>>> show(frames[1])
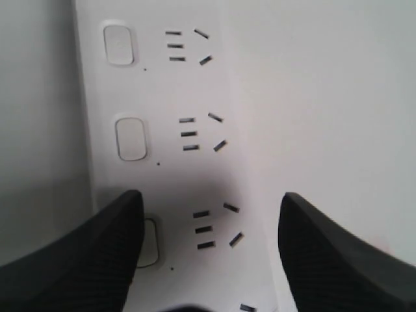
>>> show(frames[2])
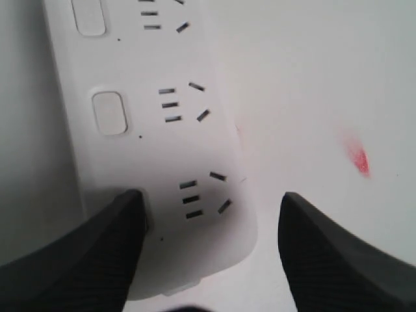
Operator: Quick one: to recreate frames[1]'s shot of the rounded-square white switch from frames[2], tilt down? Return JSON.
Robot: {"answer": "yes"}
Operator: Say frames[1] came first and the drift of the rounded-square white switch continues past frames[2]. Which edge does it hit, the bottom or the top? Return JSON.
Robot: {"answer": "the bottom"}
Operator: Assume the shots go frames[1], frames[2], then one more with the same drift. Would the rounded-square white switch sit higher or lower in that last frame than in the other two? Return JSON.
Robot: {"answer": "lower"}
